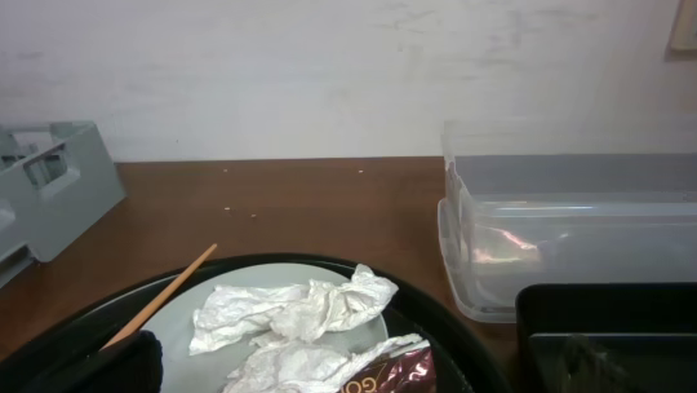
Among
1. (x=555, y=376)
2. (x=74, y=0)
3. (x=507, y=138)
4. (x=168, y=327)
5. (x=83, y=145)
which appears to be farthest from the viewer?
(x=74, y=0)

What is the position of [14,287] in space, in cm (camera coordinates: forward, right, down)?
(40.8, -32.2, 8.8)

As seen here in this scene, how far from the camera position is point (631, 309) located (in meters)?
0.293

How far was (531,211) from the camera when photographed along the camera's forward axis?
277 mm

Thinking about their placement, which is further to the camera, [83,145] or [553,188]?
[83,145]

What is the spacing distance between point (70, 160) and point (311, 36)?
32.7cm

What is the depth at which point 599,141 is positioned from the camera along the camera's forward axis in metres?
0.427

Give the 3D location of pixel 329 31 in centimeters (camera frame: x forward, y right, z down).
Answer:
(55.2, -2.4, -21.6)

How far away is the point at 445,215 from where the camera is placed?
0.424 metres

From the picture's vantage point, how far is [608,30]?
1.686 feet

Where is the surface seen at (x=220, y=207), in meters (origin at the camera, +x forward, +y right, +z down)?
(0.521, -0.158, 0.014)

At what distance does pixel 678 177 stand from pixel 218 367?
0.487 metres

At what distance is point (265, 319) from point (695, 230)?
0.316 m

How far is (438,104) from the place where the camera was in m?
0.582

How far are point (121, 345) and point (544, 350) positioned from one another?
0.291 meters

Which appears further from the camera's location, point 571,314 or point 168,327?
point 168,327

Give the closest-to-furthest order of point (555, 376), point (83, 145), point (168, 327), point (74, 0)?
point (555, 376) < point (168, 327) < point (83, 145) < point (74, 0)

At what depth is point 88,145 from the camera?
0.508m

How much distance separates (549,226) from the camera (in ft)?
0.927

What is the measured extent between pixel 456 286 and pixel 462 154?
0.146 meters

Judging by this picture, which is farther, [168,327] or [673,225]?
[168,327]

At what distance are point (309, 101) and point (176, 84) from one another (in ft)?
0.638

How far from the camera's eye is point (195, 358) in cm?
30.9
